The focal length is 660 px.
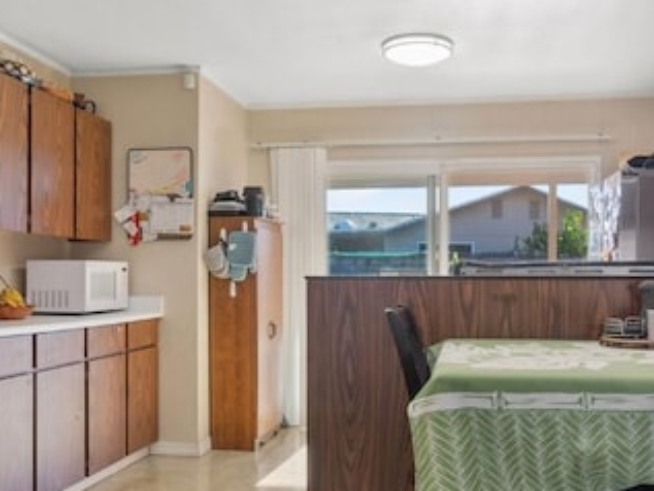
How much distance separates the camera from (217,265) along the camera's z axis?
14.2 feet

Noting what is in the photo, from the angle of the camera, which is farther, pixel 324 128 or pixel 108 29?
pixel 324 128

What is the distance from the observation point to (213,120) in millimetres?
4579

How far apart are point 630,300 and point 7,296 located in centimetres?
290

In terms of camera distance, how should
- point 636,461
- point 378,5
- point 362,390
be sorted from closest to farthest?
1. point 636,461
2. point 362,390
3. point 378,5

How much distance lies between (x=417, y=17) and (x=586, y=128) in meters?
2.05

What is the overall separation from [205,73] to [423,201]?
1.89 metres

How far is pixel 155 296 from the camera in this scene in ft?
14.1

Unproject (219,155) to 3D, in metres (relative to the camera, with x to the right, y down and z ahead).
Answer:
(-0.74, -0.63, 4.68)

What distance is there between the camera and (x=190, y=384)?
4256 mm

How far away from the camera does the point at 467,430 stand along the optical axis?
1480 millimetres

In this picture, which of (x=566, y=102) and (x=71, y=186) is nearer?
(x=71, y=186)

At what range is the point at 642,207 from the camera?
12.6 feet

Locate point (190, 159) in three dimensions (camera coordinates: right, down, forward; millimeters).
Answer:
(-861, -545, 4276)

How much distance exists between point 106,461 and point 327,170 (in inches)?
102

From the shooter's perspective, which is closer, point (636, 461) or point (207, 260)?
point (636, 461)

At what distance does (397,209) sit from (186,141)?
1.74 m

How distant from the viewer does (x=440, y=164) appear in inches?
198

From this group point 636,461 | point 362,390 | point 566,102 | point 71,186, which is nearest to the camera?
point 636,461

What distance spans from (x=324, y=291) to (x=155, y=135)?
2413 millimetres

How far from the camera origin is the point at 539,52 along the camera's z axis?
3863 mm

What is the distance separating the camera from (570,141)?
4824mm

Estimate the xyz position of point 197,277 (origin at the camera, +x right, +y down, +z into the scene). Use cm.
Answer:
(-82, 21, 427)
